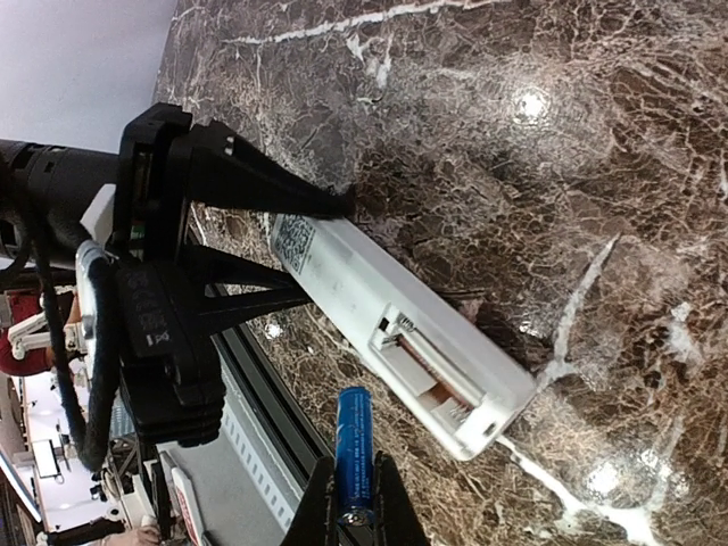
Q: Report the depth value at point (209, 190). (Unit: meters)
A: ~0.139 m.
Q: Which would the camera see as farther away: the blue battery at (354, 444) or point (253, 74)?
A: Point (253, 74).
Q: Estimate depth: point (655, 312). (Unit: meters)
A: ~0.092 m.
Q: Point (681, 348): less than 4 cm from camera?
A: No.
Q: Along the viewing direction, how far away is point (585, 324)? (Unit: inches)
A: ~4.3 in.
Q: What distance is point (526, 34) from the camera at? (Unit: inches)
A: ~4.5 in.
